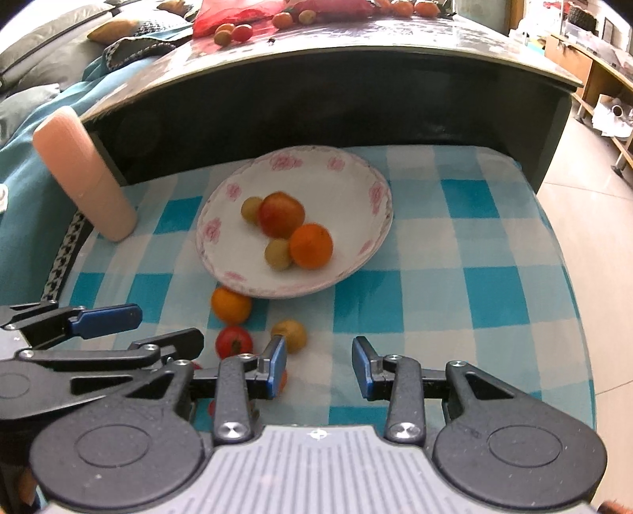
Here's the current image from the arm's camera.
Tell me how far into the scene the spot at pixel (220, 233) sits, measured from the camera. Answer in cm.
27.4 cm.
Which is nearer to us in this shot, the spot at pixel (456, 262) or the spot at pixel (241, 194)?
The spot at pixel (456, 262).
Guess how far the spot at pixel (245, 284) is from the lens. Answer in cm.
22.9 cm.
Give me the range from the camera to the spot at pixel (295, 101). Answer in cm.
27.0 cm.
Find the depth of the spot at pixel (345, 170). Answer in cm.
28.6 cm.
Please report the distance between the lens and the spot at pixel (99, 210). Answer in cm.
26.9 cm.
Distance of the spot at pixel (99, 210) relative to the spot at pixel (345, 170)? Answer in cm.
28.5 cm.
